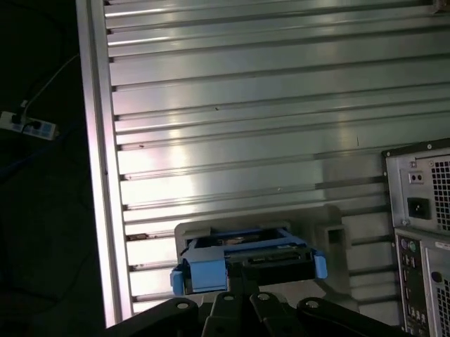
Looking at this photo, what's the depth of the point at (52, 142)? Answer in a sentence.
The estimated depth of the point at (52, 142) from the camera is 46.6 in.
Looking at this photo, what's the depth of the disk at (246, 256)? Answer in a sentence.
The estimated depth of the disk at (246, 256) from the camera is 8.6 in.
Looking at this photo, what's the depth of the point at (54, 173)? Answer in a sentence.
The estimated depth of the point at (54, 173) from the camera is 46.5 in.
Looking at this photo, what's the depth of the point at (373, 237)? Answer in a sentence.
The estimated depth of the point at (373, 237) from the camera is 14.6 in.
Looking at this photo, what's the depth of the point at (75, 51)? Answer in a sentence.
The estimated depth of the point at (75, 51) from the camera is 47.5 in.
Looking at this photo, what's the depth of the point at (40, 297)? Answer in a sentence.
The estimated depth of the point at (40, 297) from the camera is 45.8 in.
Which is nearer to us in this shot, the point at (26, 277) or the point at (107, 224)? Answer in a sentence.
Out of the point at (26, 277) and the point at (107, 224), closest to the camera is the point at (107, 224).
Give me the direct distance from the disk at (246, 256) to the point at (75, 51). Answer in a sentence.
The vector from the disk at (246, 256) to the point at (75, 51) has a length of 52.4 in.
